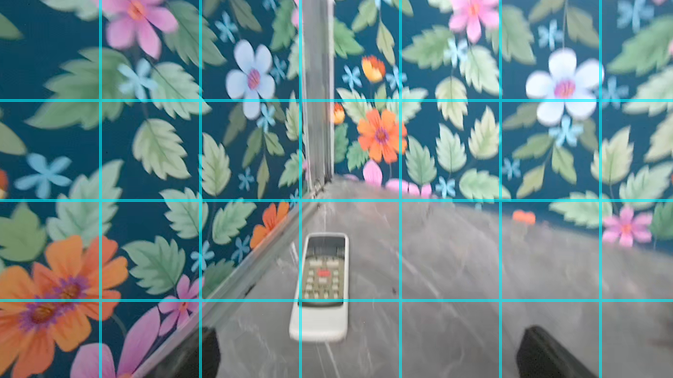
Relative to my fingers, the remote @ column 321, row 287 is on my left.
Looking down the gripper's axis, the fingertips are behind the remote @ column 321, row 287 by 183 mm.
